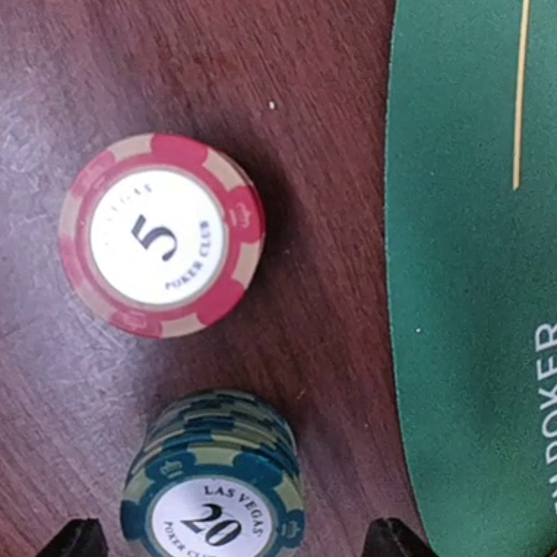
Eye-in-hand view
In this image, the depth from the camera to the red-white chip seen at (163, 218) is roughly 9.2 cm.
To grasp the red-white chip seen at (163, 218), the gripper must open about 3.9 cm.
